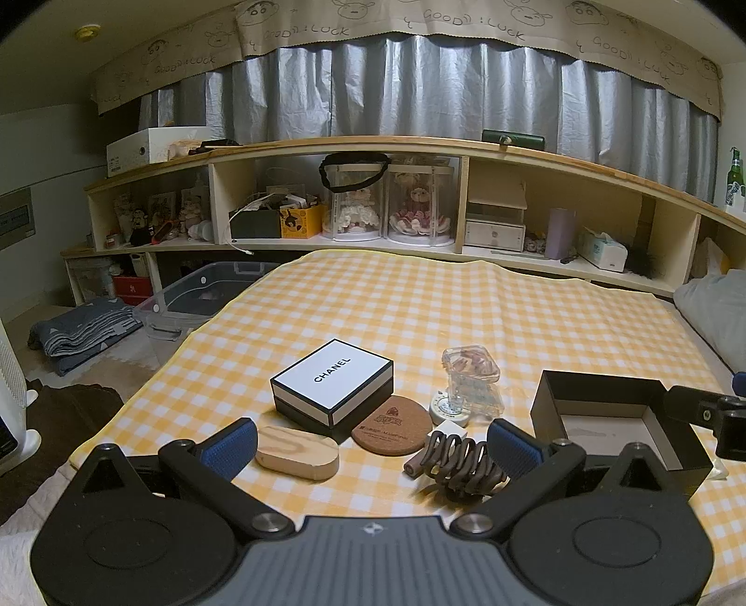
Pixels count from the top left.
1. From the camera, how far is the brown spiral clip? (in centimetres) Round it. Say it as you would aloud.
thirty-one centimetres
2. Find the depth of the round cork coaster. (in centimetres) Round it. Say it as you would aloud.
thirty-nine centimetres
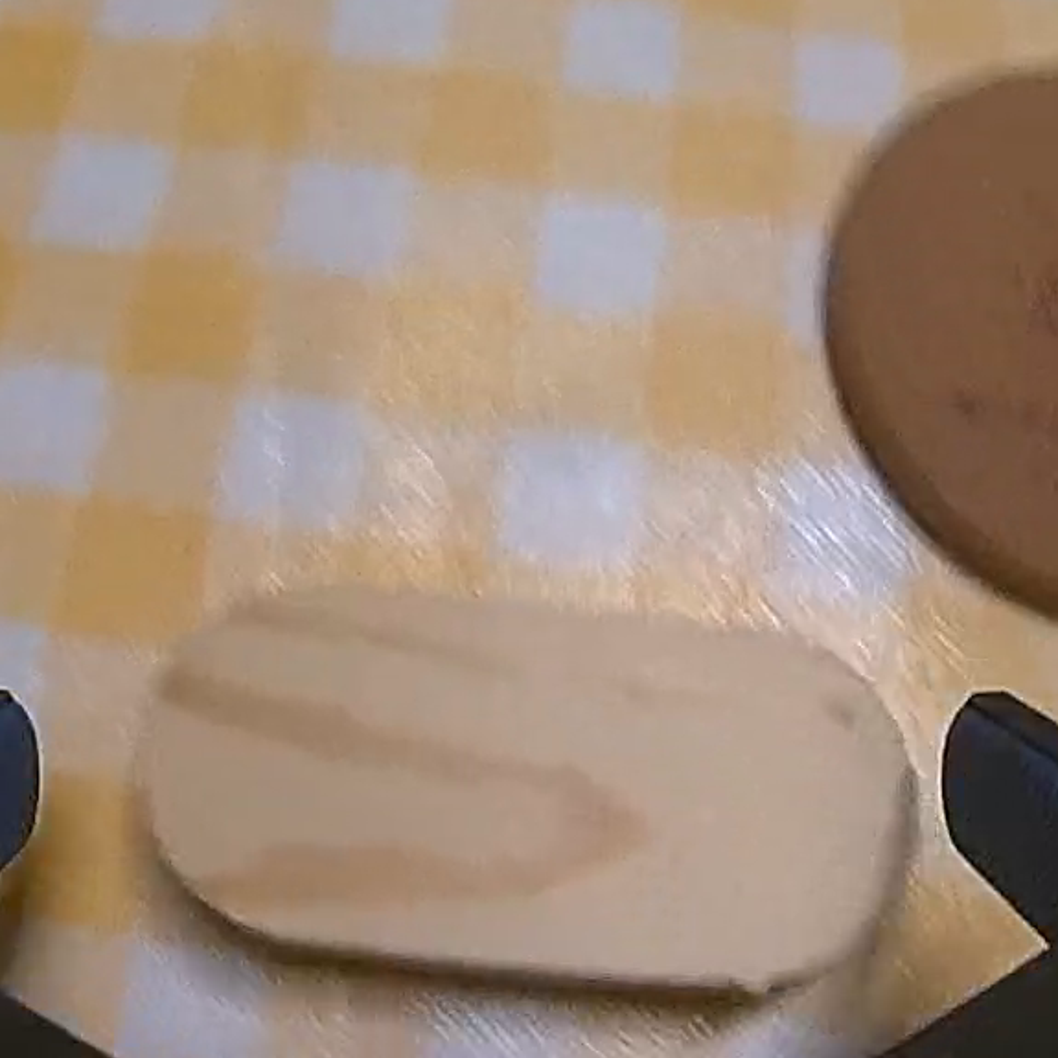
3. From the camera, how far is the oval wooden board? (in centimetres) Round it. Say it as you would aloud.
sixteen centimetres
